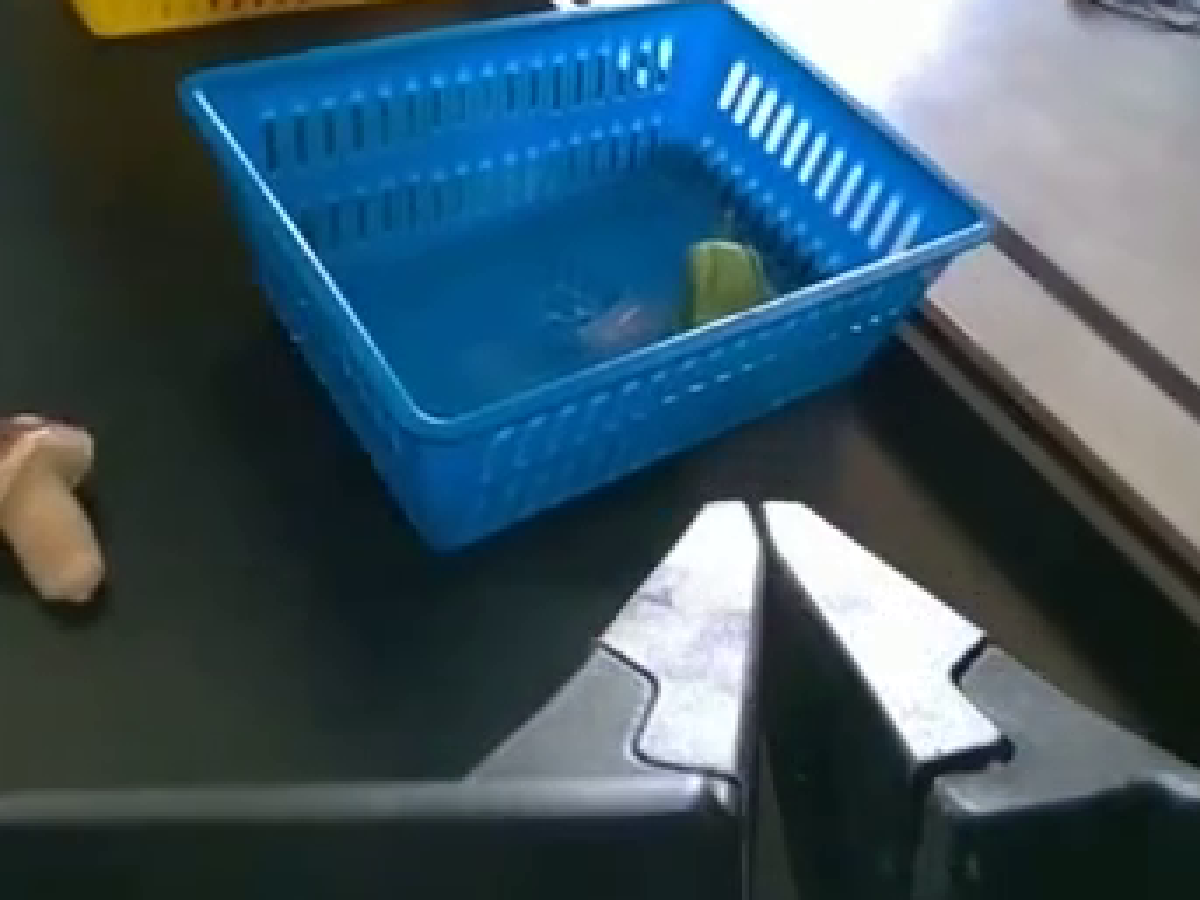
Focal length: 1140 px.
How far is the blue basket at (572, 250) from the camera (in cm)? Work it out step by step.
Actual size ≈ 11.6 cm
Edges: (519, 18), (707, 440)
Size in the image = √((707 - 519)² + (440 - 18)²) = 462 px
Depth = focal length × actual size / size in the image = 1140 × 11.6 / 462 = 28.6 cm
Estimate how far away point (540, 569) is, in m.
0.242
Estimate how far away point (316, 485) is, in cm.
24.4
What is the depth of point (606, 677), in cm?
6.9
